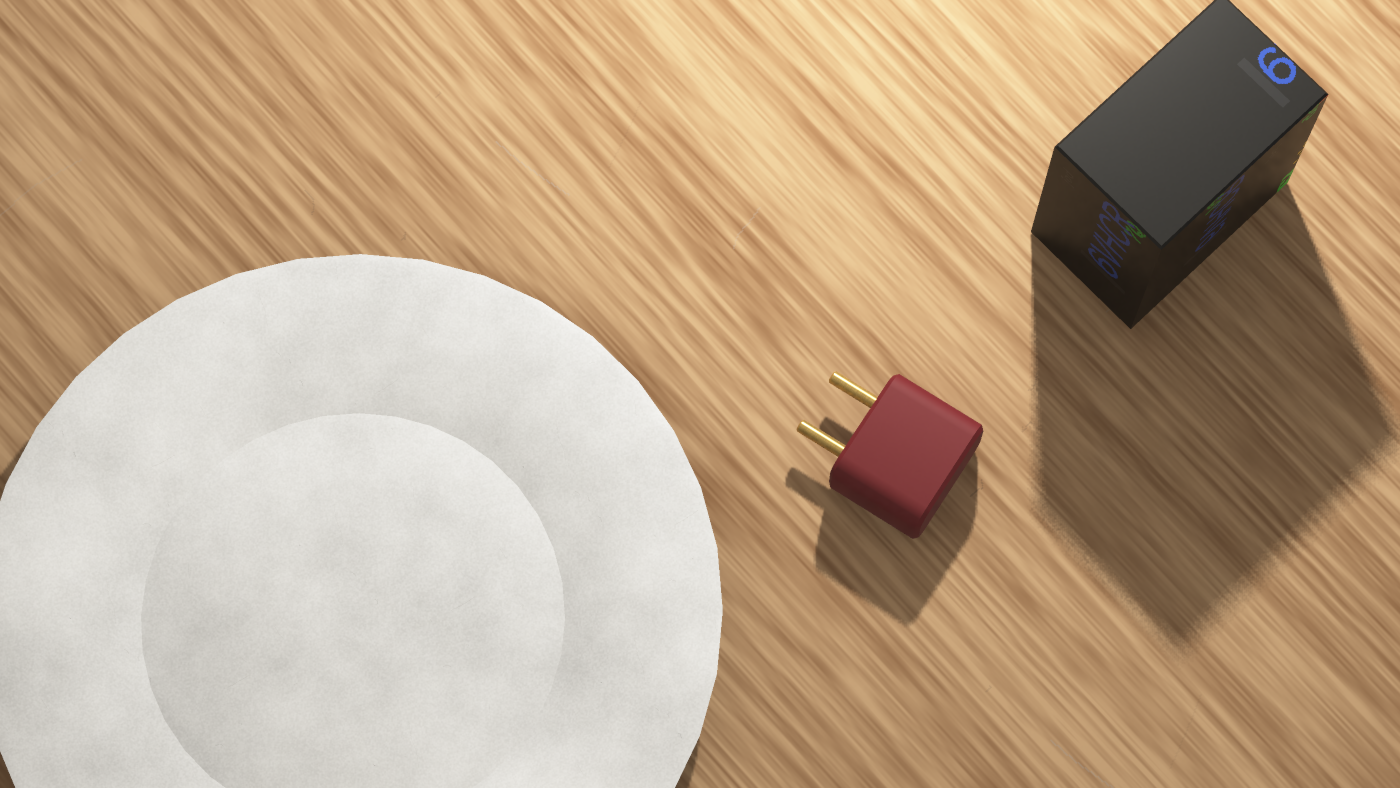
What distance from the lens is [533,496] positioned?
1213 millimetres

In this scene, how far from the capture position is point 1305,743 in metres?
1.20

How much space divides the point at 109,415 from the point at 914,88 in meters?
0.28

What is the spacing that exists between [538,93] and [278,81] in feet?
0.28

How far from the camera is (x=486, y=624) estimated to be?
1202 millimetres

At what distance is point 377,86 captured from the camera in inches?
49.45

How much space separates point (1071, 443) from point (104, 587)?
1.010ft

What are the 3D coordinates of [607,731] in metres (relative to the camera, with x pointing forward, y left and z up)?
(1.186, 0.029, -0.104)

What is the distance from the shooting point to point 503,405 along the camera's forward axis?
1.22 metres

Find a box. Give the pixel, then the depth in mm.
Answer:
(1176, 160), 1163 mm

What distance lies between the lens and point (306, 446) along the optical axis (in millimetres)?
1218

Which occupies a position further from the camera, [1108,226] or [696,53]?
[696,53]

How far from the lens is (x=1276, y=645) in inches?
47.48

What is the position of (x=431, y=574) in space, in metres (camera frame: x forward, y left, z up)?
(1.207, 0.084, -0.057)

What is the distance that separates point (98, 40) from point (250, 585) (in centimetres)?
19.2

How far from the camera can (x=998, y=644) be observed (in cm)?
120.6
